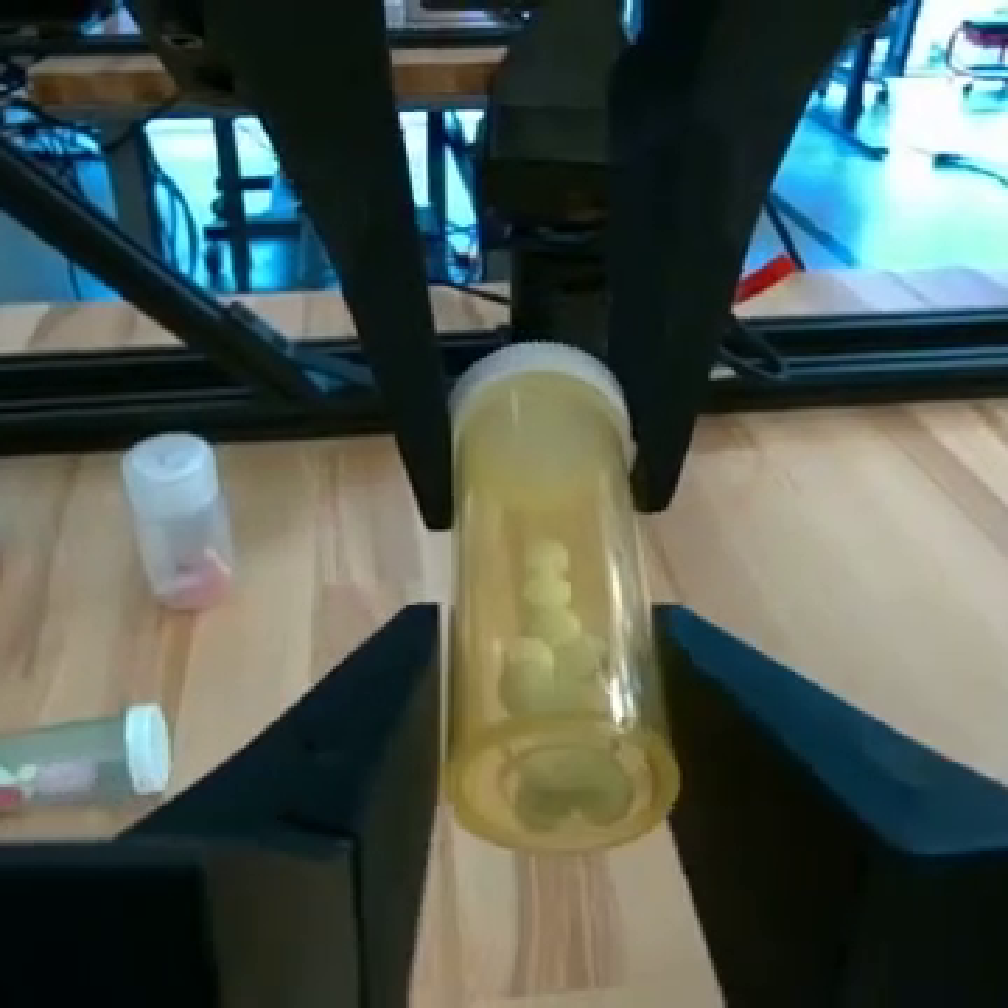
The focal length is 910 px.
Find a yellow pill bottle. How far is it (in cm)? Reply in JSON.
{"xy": [558, 774], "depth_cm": 8.9}
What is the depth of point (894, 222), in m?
3.114
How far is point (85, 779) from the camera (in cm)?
26.9
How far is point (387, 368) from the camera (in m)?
0.117
